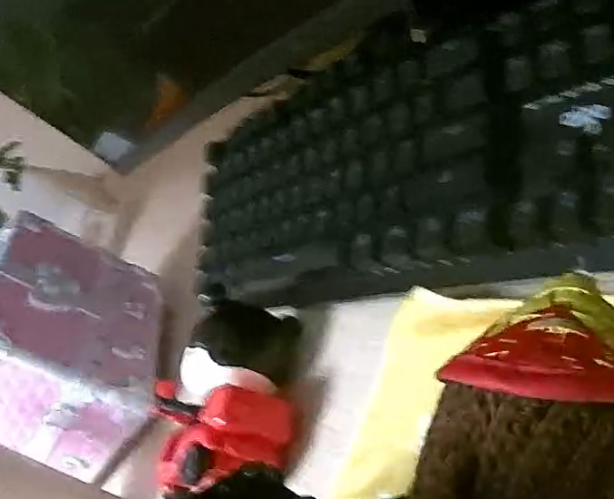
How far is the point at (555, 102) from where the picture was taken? 236 millimetres
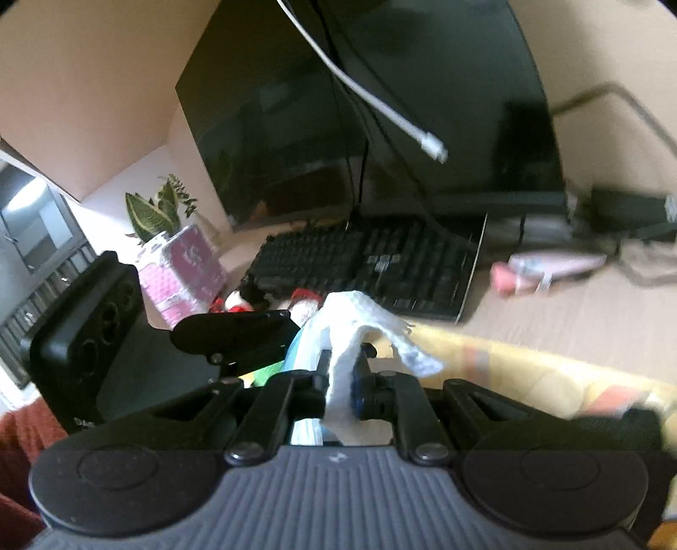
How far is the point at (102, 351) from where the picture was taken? 122 millimetres
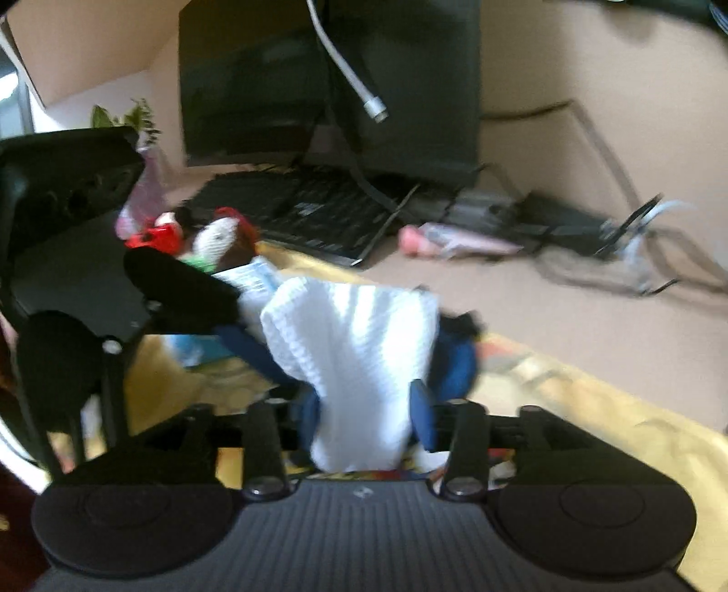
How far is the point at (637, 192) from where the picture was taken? 273 millimetres
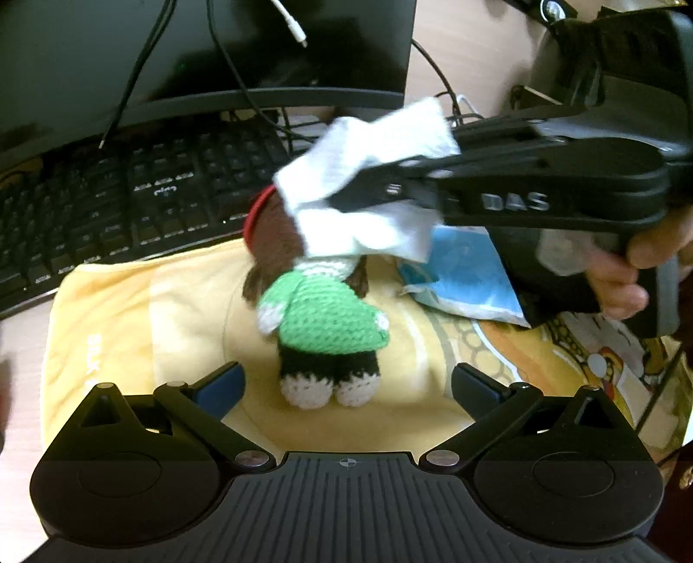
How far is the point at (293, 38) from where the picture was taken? 202 millimetres
